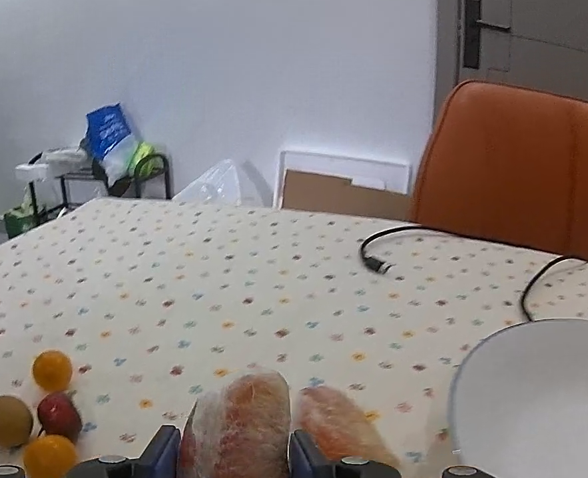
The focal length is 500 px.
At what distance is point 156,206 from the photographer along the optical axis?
21.74 inches

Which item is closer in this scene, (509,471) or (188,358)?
(509,471)

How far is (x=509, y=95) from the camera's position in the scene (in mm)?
593

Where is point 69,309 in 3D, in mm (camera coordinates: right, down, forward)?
(-163, 48, 335)

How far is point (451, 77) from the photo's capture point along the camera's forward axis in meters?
1.50

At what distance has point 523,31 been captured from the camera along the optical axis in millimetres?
1365

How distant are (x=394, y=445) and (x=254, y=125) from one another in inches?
65.65

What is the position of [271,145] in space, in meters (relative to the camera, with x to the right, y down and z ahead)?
(-0.078, -0.344, 1.799)

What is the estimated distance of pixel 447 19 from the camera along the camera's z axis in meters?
1.44

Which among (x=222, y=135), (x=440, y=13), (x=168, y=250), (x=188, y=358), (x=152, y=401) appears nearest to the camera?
(x=152, y=401)

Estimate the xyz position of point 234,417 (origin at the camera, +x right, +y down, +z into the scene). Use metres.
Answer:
(-0.015, 0.044, 0.118)

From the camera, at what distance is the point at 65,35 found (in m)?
1.90

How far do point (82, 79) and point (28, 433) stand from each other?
81.58 inches

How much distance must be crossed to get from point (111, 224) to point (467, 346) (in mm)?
372

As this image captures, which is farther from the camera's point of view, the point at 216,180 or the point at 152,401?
the point at 216,180

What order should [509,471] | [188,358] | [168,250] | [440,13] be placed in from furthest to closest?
[440,13]
[168,250]
[188,358]
[509,471]

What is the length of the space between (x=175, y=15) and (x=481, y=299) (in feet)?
5.70

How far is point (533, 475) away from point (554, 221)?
481 millimetres

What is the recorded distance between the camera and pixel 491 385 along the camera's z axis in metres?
0.22

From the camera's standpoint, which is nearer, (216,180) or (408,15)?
(408,15)

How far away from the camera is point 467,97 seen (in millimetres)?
581

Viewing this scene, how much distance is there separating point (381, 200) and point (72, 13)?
4.939 ft

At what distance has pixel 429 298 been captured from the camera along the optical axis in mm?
359
